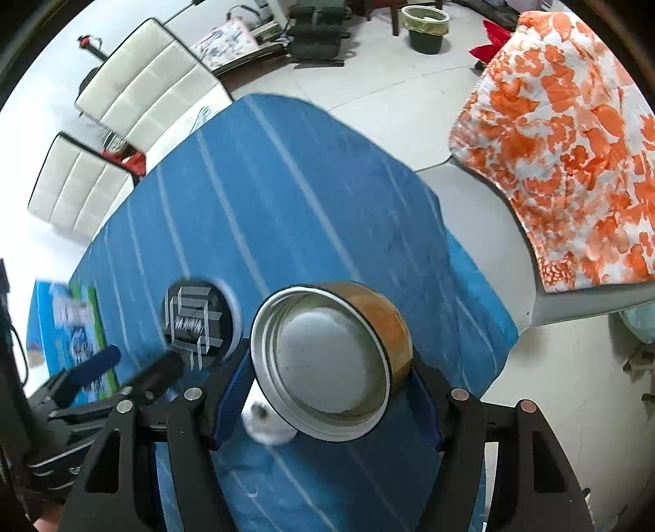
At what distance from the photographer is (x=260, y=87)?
100.9 centimetres

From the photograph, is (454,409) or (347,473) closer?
(454,409)

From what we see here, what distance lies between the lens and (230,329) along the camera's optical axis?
0.521 feet

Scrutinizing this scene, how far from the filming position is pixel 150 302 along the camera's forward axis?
204 millimetres

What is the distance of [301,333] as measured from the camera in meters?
0.103

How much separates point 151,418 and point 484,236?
465 millimetres

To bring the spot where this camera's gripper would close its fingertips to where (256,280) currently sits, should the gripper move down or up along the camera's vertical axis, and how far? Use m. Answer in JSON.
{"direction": "up", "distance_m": 0.034}

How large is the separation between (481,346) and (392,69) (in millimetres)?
1262

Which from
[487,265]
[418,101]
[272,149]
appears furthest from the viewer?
[418,101]

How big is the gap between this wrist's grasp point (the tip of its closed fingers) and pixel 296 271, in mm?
62

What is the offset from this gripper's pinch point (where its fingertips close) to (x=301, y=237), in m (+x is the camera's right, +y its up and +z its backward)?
(-0.018, 0.064, -0.048)

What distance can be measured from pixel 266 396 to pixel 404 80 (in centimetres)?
129.9

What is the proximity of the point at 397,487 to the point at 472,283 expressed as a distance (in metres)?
0.310

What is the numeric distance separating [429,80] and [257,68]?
3.135ft

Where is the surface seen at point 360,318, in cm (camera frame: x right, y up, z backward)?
(1.2, -1.4, -8.5)

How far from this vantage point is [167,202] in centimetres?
21.5

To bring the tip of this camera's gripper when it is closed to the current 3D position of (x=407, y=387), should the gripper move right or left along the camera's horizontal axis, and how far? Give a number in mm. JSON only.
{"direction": "right", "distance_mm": 34}

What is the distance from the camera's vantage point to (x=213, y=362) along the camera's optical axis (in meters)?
0.153

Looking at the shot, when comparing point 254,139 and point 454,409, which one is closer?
point 454,409

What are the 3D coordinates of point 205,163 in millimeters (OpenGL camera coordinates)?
(-118, 112, -208)

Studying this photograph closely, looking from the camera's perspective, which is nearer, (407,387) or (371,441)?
(407,387)

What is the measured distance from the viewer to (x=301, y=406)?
106mm

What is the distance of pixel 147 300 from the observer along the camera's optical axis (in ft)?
0.675

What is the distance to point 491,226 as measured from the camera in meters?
0.362

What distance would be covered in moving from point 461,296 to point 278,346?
31.9 centimetres

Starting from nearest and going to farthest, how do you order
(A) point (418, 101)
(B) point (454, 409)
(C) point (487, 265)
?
(B) point (454, 409)
(C) point (487, 265)
(A) point (418, 101)

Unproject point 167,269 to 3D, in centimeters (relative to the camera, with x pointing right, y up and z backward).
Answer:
(-14.8, 0.7, -20.1)
